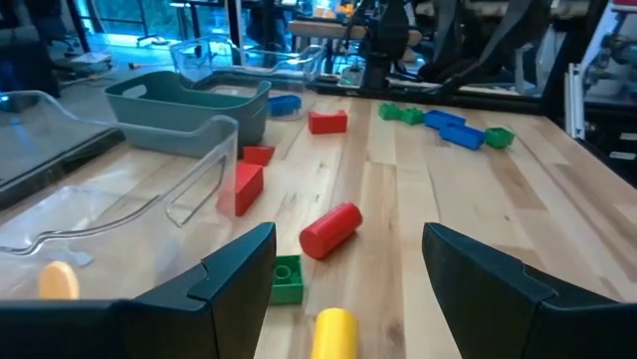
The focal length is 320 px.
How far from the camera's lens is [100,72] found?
351.8 cm

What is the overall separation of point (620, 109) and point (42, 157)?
891 millimetres

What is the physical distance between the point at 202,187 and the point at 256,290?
0.510 ft

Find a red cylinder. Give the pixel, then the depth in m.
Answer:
(330, 229), 0.284 m

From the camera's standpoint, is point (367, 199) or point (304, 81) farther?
point (304, 81)

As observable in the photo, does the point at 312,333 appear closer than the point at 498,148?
Yes

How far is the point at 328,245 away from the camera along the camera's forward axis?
0.922ft

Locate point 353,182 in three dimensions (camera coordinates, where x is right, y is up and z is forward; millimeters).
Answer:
(40, 0, 402)

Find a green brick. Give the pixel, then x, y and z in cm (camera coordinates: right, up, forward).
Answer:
(287, 279), at (-2.6, -7.2, 24.1)

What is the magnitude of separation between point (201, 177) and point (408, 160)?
322 millimetres

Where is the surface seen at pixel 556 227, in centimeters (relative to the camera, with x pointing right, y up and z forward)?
(25.0, -4.7, 33.9)

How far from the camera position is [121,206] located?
337mm

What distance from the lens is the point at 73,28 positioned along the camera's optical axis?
3.64m

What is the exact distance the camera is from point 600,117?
57.8 cm

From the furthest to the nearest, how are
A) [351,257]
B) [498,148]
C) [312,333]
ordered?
1. [498,148]
2. [351,257]
3. [312,333]

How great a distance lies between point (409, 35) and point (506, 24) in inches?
13.74

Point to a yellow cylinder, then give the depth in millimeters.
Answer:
[334, 334], 193 millimeters

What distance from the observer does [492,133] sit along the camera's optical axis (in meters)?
0.51

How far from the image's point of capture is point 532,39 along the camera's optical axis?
0.32 metres

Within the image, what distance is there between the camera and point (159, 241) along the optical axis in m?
0.20
